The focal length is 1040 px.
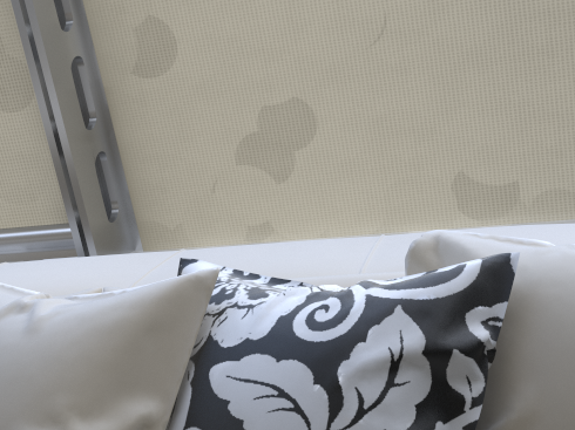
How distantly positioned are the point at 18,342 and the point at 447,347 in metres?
0.64

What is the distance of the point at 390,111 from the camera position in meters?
2.89

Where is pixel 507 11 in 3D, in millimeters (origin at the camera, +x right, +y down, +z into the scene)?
(563, -526, 2721)

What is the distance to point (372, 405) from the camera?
1384 mm

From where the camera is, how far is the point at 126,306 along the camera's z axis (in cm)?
157

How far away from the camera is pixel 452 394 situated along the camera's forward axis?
1.42 meters

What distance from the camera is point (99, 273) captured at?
2152mm

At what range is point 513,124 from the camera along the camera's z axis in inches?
112

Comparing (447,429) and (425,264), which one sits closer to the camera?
(447,429)

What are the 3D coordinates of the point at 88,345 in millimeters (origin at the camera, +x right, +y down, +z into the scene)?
(-294, 193, 1528)

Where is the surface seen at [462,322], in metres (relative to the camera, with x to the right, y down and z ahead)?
(0.24, 0.15, 1.45)

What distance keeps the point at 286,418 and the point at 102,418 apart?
0.91 feet

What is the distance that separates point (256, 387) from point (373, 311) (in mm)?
192

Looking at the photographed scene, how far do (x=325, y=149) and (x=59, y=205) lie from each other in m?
0.86

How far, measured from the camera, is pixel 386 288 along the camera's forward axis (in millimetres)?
1487

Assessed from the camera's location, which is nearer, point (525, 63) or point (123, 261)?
point (123, 261)

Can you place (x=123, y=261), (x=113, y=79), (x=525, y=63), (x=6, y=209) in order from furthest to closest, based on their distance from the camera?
(x=6, y=209) > (x=113, y=79) > (x=525, y=63) > (x=123, y=261)

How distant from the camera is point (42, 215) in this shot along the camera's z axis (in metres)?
3.22

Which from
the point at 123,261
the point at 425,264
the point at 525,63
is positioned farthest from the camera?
the point at 525,63

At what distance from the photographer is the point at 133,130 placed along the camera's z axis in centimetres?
304

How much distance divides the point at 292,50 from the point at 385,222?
1.86 feet

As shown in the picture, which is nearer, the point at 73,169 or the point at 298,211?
the point at 73,169

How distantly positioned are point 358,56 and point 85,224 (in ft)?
2.93
